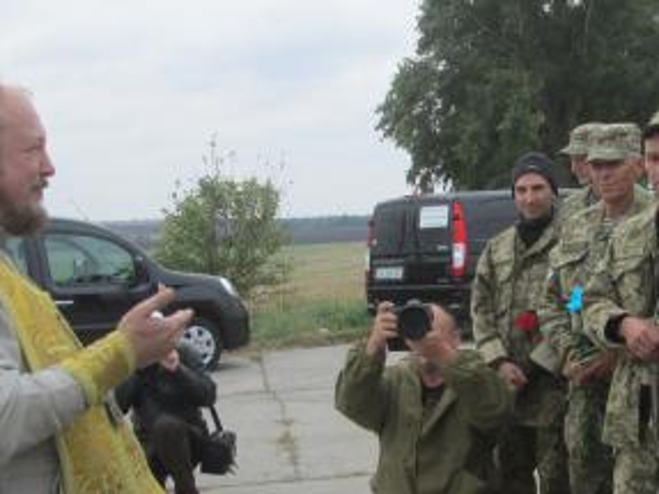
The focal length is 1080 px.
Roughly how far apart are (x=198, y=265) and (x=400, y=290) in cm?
471

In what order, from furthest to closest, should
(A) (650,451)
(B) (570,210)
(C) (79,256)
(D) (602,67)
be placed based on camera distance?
1. (D) (602,67)
2. (C) (79,256)
3. (B) (570,210)
4. (A) (650,451)

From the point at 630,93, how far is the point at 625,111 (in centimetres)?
58

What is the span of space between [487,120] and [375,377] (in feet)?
90.0

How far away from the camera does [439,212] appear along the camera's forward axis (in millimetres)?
14163

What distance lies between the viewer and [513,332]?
483cm

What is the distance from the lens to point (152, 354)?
2355mm

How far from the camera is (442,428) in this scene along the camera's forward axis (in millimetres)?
4208

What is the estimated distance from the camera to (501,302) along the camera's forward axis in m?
4.95

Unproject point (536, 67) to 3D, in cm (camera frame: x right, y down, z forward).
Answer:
(618, -533, 3247)

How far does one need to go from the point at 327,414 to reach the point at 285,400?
1.02m

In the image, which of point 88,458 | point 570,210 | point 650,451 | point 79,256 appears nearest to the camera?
point 88,458

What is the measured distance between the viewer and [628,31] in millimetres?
32549

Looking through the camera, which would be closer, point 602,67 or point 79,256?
point 79,256

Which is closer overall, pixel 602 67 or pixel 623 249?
pixel 623 249

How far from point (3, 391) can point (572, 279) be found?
9.09 ft

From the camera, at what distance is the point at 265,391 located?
11468 mm

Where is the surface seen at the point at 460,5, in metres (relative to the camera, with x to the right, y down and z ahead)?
(3.94, -7.13, 32.81)

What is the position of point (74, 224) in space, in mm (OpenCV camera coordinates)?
(-2713, -223, 12119)

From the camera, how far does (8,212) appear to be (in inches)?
92.9

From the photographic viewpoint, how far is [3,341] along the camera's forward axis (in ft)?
7.20

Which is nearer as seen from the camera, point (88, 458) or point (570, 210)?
point (88, 458)

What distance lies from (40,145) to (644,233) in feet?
7.53
